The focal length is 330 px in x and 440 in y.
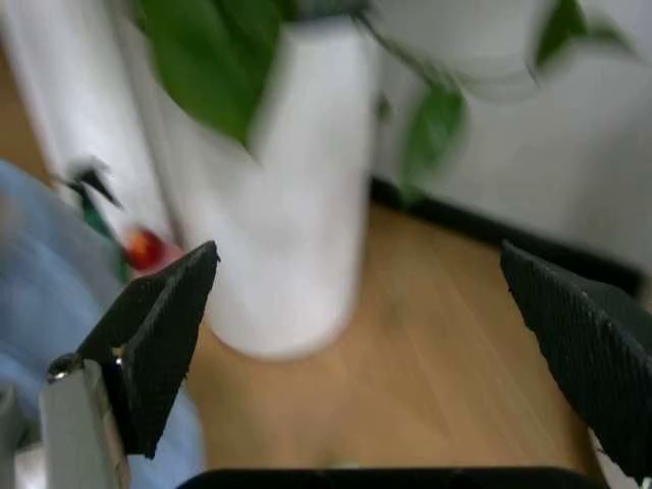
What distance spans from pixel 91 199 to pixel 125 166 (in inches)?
3.56

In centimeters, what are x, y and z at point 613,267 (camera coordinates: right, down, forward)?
(63.4, 3.5, 69.9)

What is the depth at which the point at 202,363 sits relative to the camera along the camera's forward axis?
22.78 inches

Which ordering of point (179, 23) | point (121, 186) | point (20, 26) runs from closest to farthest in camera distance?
1. point (179, 23)
2. point (20, 26)
3. point (121, 186)

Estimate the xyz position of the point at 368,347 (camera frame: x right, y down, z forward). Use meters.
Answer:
(0.084, 0.139, 0.594)

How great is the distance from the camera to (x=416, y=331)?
0.616 metres

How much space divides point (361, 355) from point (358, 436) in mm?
116

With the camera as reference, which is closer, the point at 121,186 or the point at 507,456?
the point at 507,456

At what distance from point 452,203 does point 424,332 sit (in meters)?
0.334

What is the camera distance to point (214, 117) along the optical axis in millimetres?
306

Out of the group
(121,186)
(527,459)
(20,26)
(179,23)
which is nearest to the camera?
(179,23)

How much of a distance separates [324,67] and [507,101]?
1.626ft

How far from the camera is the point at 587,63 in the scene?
60.1 cm

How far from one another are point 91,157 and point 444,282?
2.535 ft

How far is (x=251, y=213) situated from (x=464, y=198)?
0.579 m

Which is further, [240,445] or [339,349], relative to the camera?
[339,349]

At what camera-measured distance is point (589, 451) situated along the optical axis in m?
0.474

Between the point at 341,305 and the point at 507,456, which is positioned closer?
the point at 507,456

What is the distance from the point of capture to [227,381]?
55.7 centimetres

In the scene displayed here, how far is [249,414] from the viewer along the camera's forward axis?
0.518 meters

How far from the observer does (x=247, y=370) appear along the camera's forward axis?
569 mm

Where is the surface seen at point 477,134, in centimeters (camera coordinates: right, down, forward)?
(35.8, -19.2, 74.9)

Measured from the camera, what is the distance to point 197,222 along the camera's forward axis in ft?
1.628
